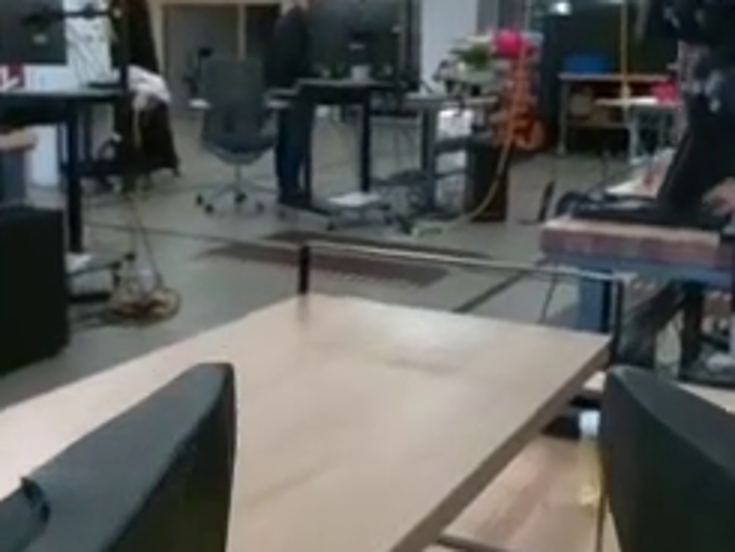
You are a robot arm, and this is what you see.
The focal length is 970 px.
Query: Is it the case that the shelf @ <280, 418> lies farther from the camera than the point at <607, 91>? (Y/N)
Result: N
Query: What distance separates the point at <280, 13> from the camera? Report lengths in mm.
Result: around 4779 millimetres
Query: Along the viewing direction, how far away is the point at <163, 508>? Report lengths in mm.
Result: around 74 millimetres
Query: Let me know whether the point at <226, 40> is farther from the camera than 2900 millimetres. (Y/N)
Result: Y
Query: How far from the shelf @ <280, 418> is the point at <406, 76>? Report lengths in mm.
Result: around 4560 millimetres
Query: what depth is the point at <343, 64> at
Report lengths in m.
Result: around 4.83 metres
